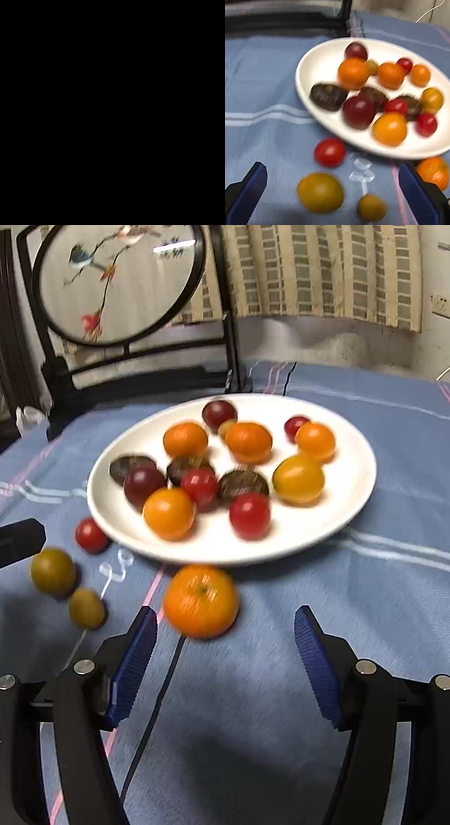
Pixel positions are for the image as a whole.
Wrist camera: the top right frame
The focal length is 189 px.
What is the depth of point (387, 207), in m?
0.168
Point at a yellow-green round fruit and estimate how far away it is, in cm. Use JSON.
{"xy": [320, 191], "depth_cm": 14.4}
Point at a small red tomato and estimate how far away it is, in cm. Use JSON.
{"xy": [330, 151], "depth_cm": 18.2}
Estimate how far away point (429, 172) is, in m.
0.170
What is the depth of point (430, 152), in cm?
17.7
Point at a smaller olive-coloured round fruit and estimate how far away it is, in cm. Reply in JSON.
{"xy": [371, 207], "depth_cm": 15.0}
